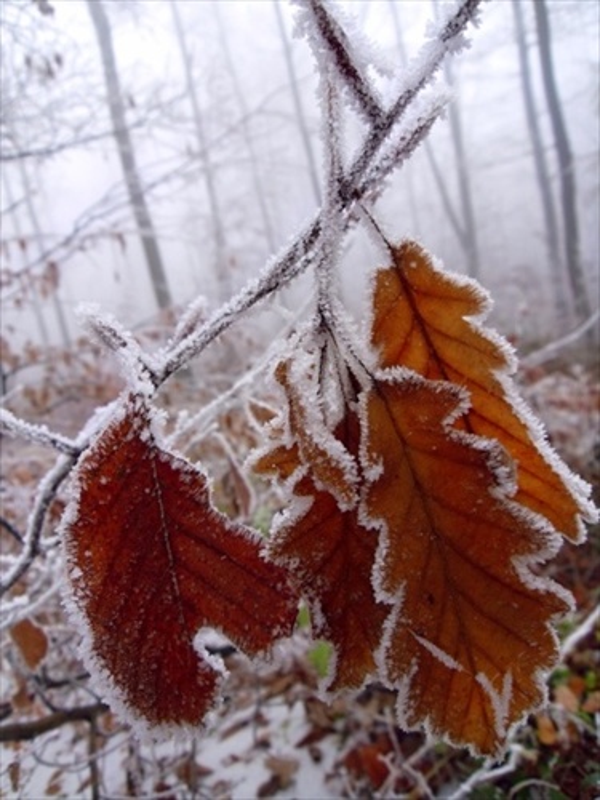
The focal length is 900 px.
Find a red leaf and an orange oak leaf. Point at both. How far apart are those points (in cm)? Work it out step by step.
Red leaf: pixel (162, 575), depth ≈ 20.7 cm
Orange oak leaf: pixel (455, 565), depth ≈ 21.2 cm
Difference in the image plane ≈ 6.8 cm
Depth difference = 21.2 - 20.7 = 0.5 cm
Distance = √(difference in the image plane² + depth difference²) = √(6.8² + 0.5²) = 6.8 cm
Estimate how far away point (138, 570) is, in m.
0.205
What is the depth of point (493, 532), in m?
0.211
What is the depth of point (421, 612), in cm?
21.2
